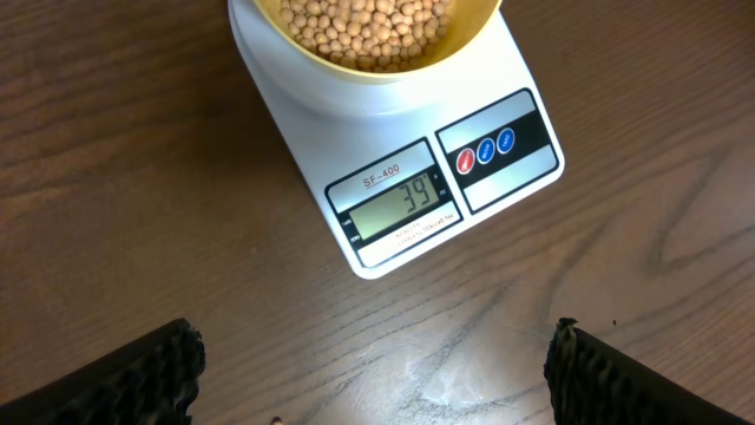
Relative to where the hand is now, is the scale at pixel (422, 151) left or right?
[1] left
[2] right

2

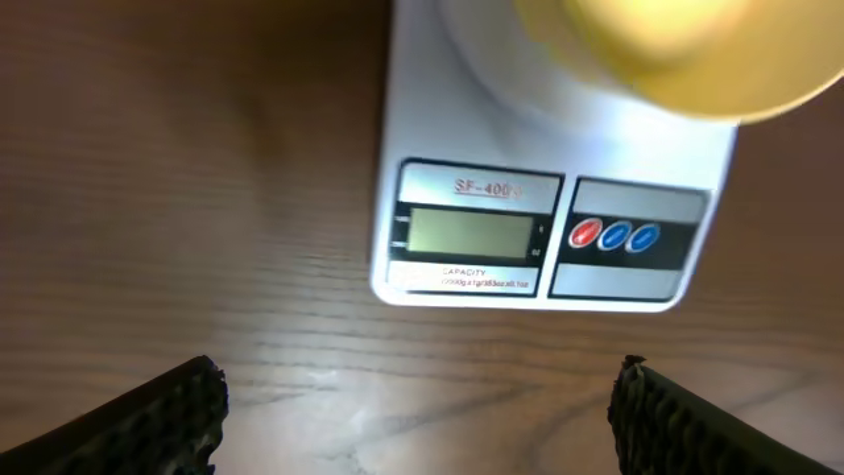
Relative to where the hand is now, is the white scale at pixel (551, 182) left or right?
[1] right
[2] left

1

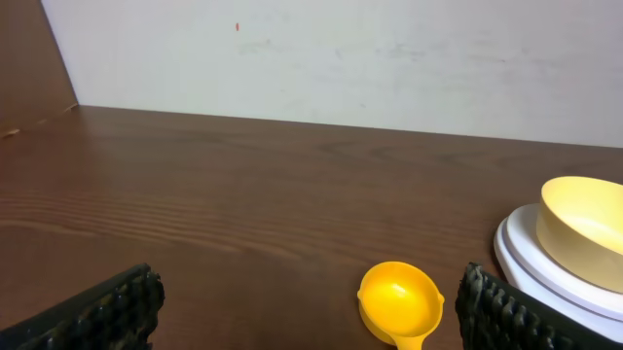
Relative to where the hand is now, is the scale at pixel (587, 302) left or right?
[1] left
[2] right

2

